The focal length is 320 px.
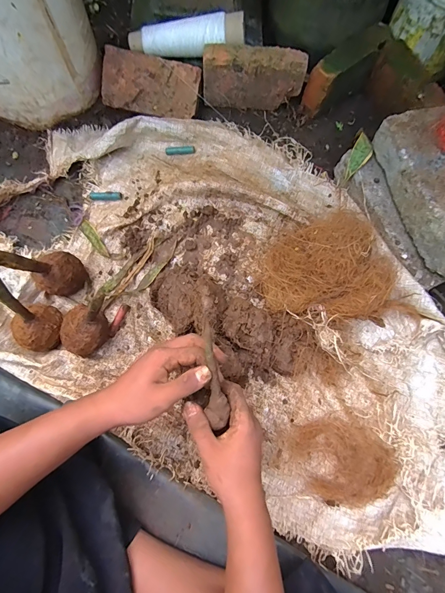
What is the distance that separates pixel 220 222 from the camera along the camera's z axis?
609 millimetres

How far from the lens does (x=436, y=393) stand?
1.769 feet

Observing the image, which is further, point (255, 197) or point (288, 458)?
point (255, 197)

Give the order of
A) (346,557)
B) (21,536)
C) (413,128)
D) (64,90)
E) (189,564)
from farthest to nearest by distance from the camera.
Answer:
(64,90)
(413,128)
(346,557)
(189,564)
(21,536)

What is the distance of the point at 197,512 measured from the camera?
0.454 m

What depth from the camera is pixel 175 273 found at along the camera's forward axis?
55.0cm

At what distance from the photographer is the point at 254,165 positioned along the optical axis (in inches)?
25.56

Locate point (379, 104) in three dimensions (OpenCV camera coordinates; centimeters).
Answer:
(33.8, -41.2, 69.7)

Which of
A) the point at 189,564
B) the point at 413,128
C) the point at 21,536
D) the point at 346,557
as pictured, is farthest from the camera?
the point at 413,128

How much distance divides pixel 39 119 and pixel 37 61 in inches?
4.90

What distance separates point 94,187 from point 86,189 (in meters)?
0.017

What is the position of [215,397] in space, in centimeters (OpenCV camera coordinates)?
(-0.8, 11.2, 36.0)

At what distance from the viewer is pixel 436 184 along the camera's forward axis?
0.510 meters

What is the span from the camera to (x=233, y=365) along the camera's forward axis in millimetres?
483

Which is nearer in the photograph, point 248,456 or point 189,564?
point 248,456

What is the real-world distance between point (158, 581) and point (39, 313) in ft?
1.274

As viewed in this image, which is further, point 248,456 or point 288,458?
point 288,458

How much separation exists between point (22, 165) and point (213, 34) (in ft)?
1.492

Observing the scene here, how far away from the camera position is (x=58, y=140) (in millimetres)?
664

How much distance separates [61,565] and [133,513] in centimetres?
13.0

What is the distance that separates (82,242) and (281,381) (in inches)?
17.35

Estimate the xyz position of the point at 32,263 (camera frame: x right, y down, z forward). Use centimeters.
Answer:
(-26.7, -4.6, 45.8)

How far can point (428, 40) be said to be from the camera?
2.028ft
